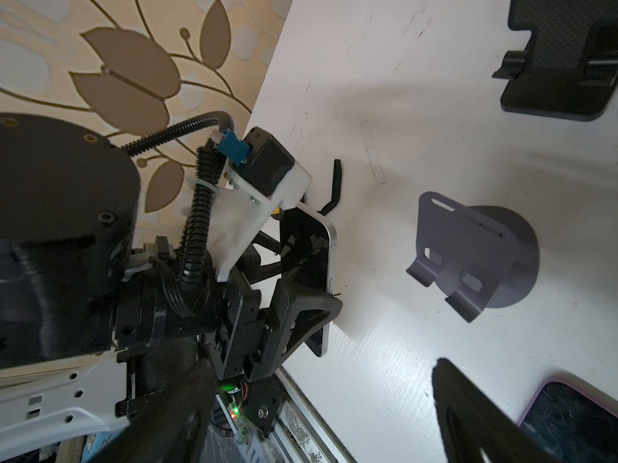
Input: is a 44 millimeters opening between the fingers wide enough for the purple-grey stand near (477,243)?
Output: Nope
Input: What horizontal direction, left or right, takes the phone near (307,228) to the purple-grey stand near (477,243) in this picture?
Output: Right
